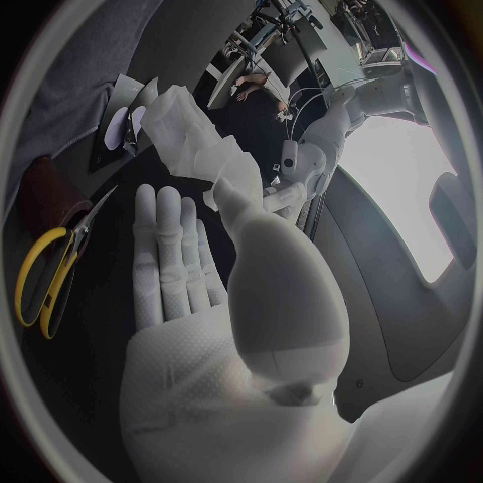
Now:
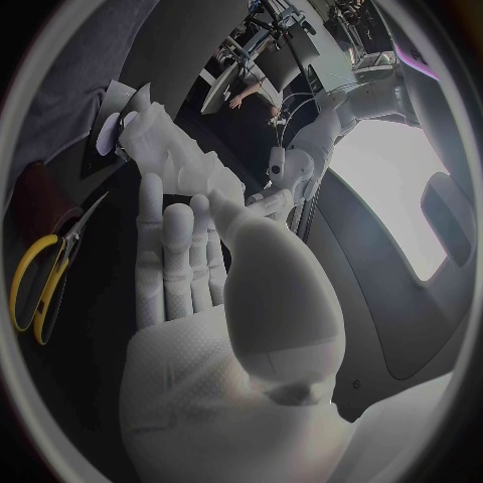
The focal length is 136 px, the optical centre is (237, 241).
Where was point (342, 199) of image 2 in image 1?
[350, 197]
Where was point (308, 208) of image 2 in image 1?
[315, 206]
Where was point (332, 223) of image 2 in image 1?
[339, 221]
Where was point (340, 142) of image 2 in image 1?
[349, 137]
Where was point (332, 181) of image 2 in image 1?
[339, 177]
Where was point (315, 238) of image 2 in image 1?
[322, 236]
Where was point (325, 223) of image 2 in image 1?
[332, 221]
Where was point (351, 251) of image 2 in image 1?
[358, 249]
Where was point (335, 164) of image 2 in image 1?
[343, 161]
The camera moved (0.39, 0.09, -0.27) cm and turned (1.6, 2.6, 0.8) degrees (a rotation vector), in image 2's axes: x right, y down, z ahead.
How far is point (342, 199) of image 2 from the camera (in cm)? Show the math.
Match in image 1: (350, 197)
Lens distortion: too large to triangulate
Depth: about 140.5 cm
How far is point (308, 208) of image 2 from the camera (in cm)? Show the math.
Match in image 1: (315, 206)
Lens distortion: too large to triangulate
Depth: about 64.9 cm
